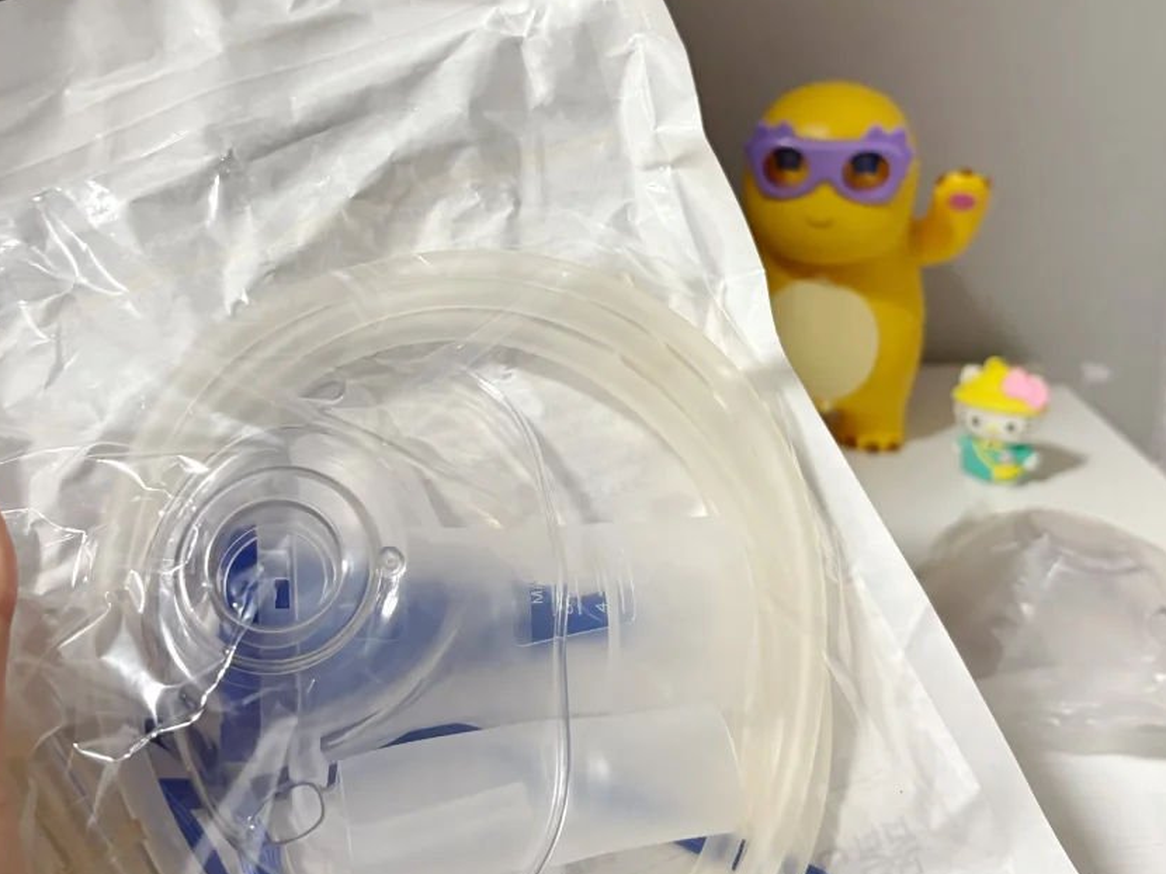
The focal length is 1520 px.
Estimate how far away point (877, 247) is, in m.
0.585
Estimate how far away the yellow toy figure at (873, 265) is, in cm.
62.5
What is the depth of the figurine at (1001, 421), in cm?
59.3
